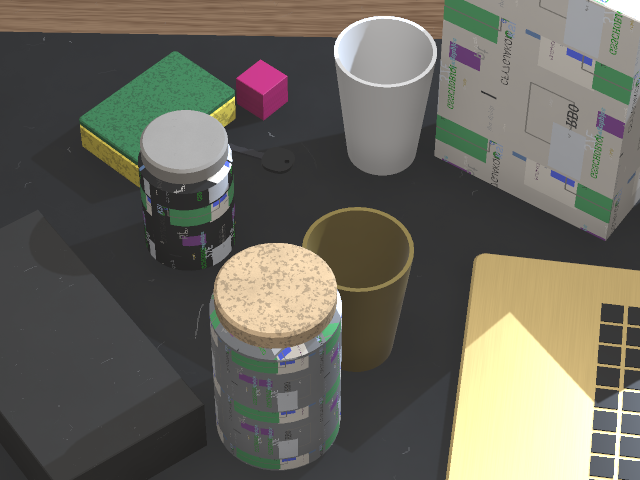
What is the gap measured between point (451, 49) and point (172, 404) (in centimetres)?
33.6

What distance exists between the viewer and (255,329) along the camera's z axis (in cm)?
123.8

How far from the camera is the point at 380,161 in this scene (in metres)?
1.51

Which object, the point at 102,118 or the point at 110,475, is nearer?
the point at 110,475

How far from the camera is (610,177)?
143.1 cm

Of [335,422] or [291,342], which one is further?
[335,422]

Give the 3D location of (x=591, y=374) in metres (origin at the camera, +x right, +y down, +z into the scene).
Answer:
(0.188, 0.093, 1.385)

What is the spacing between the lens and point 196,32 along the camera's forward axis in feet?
9.28

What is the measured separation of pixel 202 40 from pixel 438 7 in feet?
4.21

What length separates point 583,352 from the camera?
1397 millimetres

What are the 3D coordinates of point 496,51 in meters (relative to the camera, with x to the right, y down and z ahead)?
(0.125, -0.134, 1.418)

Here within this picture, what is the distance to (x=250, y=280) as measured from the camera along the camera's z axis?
126.4 cm

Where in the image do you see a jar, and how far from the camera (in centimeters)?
(187, 190), 139.1 centimeters

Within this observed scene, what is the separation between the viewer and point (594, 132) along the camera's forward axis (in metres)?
1.41

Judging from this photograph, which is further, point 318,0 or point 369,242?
point 318,0

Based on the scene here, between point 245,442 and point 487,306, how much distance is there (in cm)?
21.5

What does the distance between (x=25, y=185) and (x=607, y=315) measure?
0.45 metres

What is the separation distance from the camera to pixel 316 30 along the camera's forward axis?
2.83 m
